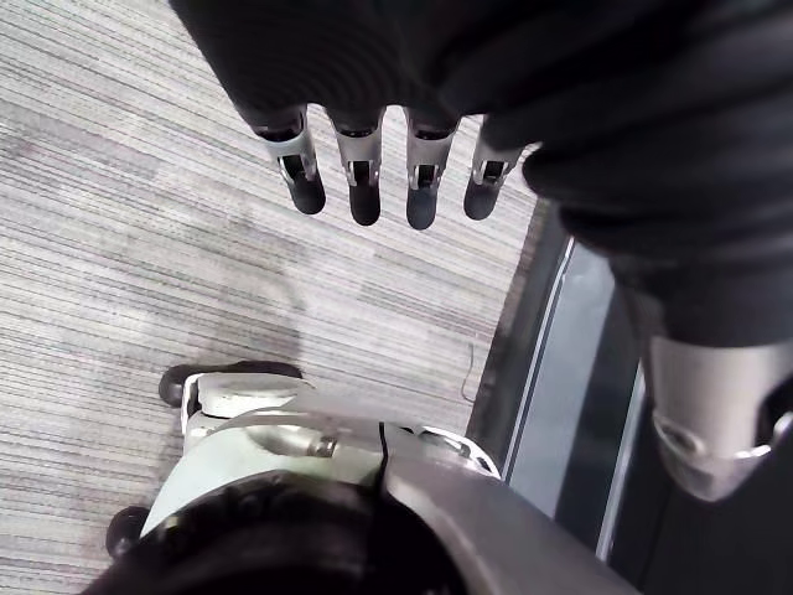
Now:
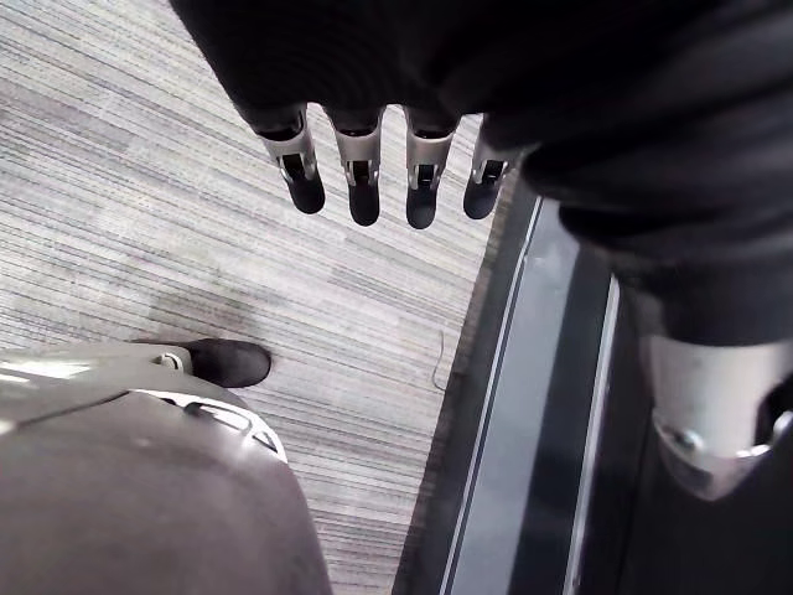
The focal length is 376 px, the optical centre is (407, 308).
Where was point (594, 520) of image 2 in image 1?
[621, 534]
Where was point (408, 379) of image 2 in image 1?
[437, 393]
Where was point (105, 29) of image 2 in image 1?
[123, 45]
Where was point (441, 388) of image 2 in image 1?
[470, 400]
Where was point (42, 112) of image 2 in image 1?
[69, 142]
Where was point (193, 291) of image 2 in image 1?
[228, 316]
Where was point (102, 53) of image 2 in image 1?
[122, 73]
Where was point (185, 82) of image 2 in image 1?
[208, 99]
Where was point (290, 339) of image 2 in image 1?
[321, 357]
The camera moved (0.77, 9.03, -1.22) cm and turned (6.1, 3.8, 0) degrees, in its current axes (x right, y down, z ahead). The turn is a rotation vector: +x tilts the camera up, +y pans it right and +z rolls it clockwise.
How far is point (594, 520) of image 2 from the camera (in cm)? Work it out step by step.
Match in image 1: (621, 534)
Lens distortion: small
Without the rotation = (621, 534) rotated by (-6.1, -3.8, 0) degrees = (603, 583)
Disparity in y = 583 - 520 = 63 px
Pixels from centre = 583 - 308 = 275 px
Depth = (focal length * move down - pixels from centre * move ahead) / disparity = (376 * 9.03 - 275 * (-1.22)) / 63 = (3395.28 - (-335.5)) / 63 = 3730.78 / 63 = 59.2 cm
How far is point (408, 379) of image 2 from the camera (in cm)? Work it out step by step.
Match in image 1: (437, 393)
Lens distortion: small
Without the rotation = (437, 393) rotated by (-6.1, -3.8, 0) degrees = (413, 436)
Disparity in y = 436 - 379 = 57 px
Pixels from centre = 436 - 308 = 128 px
Depth = (focal length * move down - pixels from centre * move ahead) / disparity = (376 * 9.03 - 128 * (-1.22)) / 57 = (3395.28 - (-156.16)) / 57 = 3551.44 / 57 = 62.3 cm
